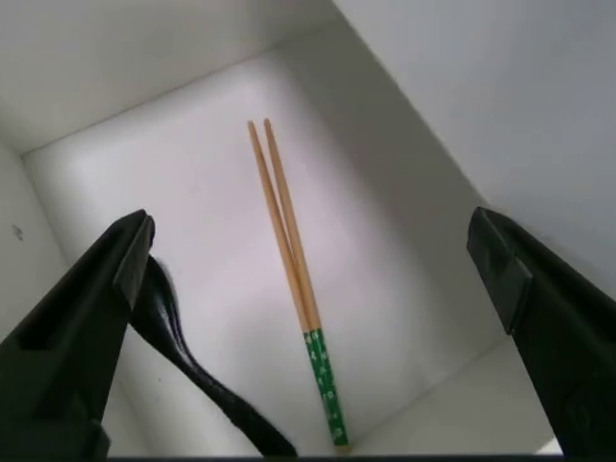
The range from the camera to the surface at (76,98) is twenty-eight centimetres.
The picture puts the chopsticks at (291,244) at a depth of twenty-seven centimetres.
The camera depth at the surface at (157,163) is twenty-nine centimetres.
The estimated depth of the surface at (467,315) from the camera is twenty-six centimetres.
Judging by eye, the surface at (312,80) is thirty centimetres from the camera.
